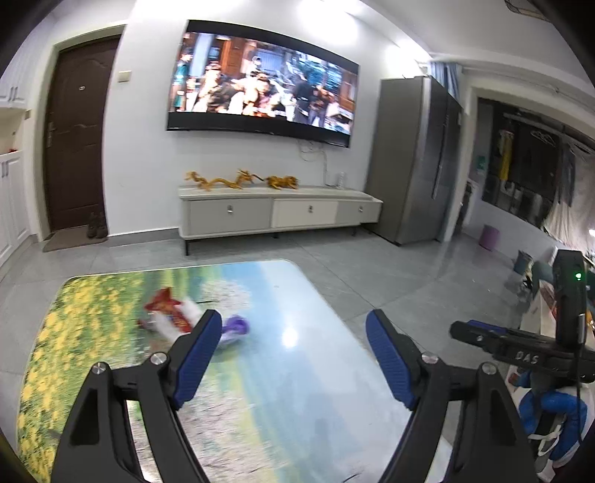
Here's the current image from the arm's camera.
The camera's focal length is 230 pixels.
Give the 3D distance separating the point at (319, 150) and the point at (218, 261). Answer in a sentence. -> The distance is about 127.6 cm.
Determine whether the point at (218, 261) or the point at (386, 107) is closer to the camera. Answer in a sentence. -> The point at (218, 261) is closer to the camera.
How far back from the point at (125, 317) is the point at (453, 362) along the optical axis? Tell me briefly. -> 50.0 cm more distance.
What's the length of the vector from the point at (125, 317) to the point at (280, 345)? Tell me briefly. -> Roughly 27.3 cm.
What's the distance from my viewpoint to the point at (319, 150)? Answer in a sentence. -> It's 187.4 cm away.
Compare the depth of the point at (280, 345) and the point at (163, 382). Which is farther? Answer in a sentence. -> The farther one is the point at (280, 345).
